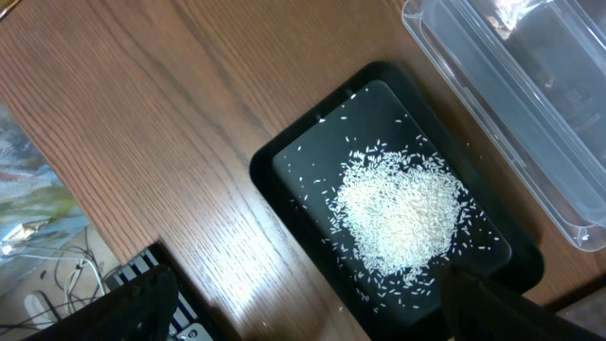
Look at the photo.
How far sideways must you move the gripper to be aligned with the black tray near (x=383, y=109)? Use mm.
Right: 87 mm.
From the fingertips, how far forward (along the gripper axis) is the black tray? Use mm.
266 mm.
